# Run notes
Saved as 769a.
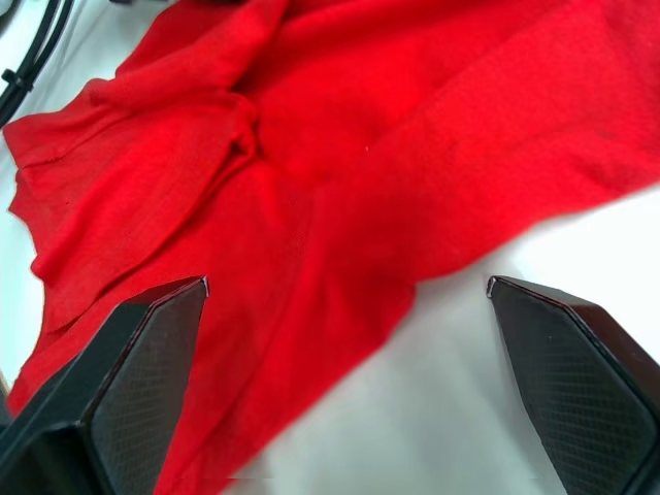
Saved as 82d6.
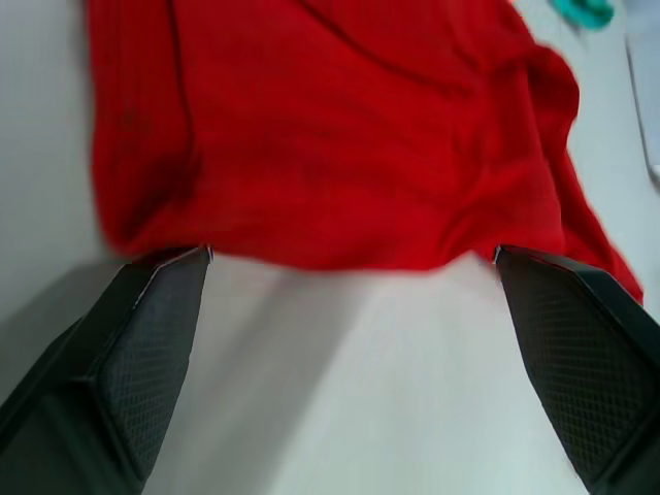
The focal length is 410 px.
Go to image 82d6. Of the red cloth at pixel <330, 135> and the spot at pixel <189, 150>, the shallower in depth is the spot at pixel <189, 150>.
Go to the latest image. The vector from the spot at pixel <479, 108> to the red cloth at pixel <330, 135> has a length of 12 cm.
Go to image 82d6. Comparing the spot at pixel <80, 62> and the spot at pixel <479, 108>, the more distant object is the spot at pixel <479, 108>.
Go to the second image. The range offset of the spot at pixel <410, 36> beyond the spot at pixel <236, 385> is 8 cm.
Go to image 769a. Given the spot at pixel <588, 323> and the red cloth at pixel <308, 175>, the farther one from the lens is the red cloth at pixel <308, 175>.
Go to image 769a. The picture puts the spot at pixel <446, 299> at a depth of 10 cm.
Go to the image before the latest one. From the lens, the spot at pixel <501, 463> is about 9 cm away.
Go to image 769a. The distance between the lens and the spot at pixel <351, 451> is 11 cm.
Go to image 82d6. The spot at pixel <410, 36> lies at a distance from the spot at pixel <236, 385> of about 16 cm.
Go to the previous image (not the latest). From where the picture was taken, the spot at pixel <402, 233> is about 10 cm away.
